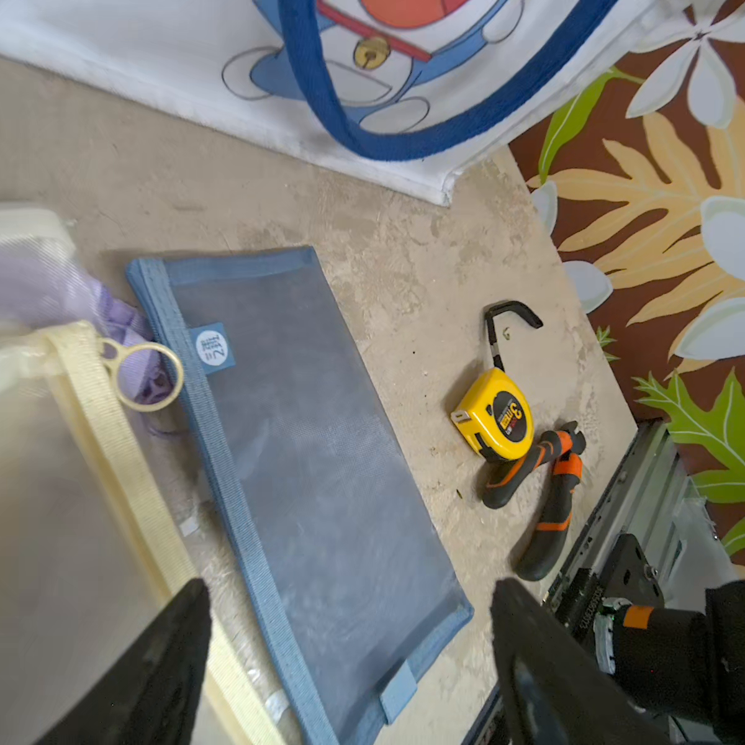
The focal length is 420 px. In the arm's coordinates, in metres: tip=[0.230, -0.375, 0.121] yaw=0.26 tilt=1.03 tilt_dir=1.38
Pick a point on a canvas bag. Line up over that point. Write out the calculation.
Canvas bag: at (383, 89)
Spot straight below the gripper: (203, 585)
Gap right in the image ~ 0.044 m
Gap up in the image ~ 0.241 m
Image right, in the arm's axes = (cos(yaw), sin(yaw)) = (cos(0.26), sin(0.26)) = (0.966, 0.257)
Image up, in the arm's axes = (-sin(yaw), cos(yaw)) = (-0.257, 0.966)
Move = gap right * image right + gap up * image up = 0.044 * (0.966, 0.257) + 0.241 * (-0.257, 0.966) = (-0.019, 0.244) m
Target = tip + move = (0.230, -0.375) + (-0.019, 0.244) = (0.211, -0.131) m
Distance to move = sqrt((-0.019)**2 + 0.244**2) = 0.245 m
Lined up before the move (within 0.02 m)? 0.245 >= 0.02, so no
